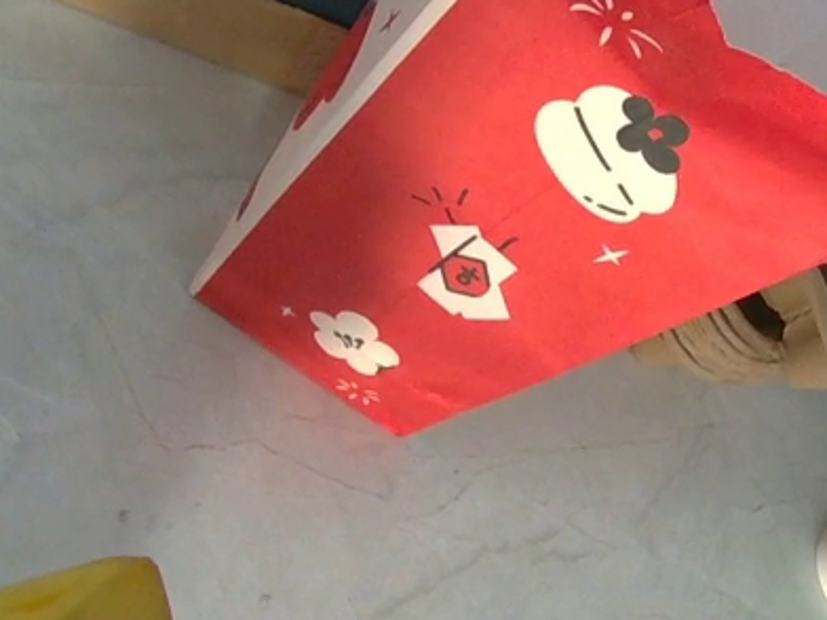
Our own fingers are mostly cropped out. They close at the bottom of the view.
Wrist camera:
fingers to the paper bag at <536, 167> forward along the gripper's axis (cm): 14
